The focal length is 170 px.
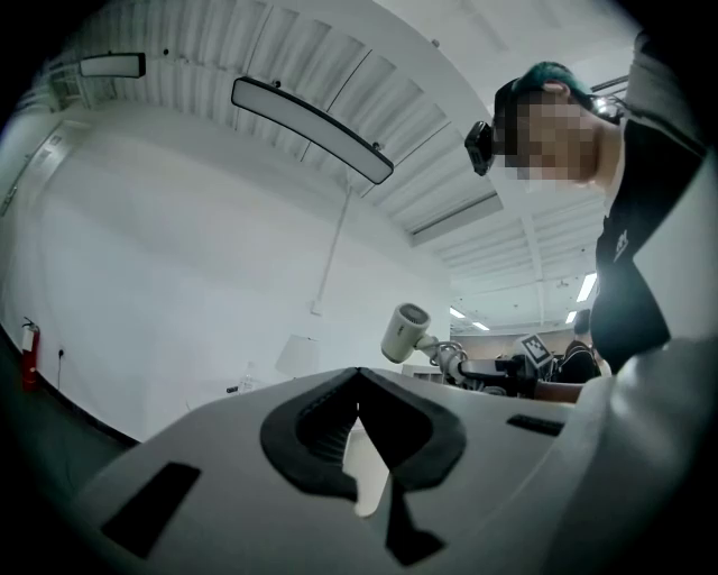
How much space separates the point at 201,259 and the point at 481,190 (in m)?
2.300

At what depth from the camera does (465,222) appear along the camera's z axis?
150.5cm

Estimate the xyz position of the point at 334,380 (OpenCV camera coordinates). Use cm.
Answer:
(-1.3, 5.4, 9.0)

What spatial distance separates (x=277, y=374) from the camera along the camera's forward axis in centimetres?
96.9

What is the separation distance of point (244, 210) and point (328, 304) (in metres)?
0.931

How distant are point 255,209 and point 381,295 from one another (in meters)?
1.278

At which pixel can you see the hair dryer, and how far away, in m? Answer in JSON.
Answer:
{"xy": [404, 331], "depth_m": 0.291}

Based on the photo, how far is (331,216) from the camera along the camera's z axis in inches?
56.03

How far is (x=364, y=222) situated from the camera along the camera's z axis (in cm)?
162.1

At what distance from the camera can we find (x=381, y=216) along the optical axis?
5.908 feet

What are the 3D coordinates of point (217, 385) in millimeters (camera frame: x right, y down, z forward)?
(-724, 514, 650)

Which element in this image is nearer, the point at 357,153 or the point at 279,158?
the point at 357,153

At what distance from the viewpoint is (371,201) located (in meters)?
1.710

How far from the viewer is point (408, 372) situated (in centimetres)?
147.7

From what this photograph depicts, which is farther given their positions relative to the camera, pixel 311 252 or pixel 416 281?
pixel 416 281

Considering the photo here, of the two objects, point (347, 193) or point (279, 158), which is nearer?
point (279, 158)

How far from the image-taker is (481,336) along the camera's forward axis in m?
4.472

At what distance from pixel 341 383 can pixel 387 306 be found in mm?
1537
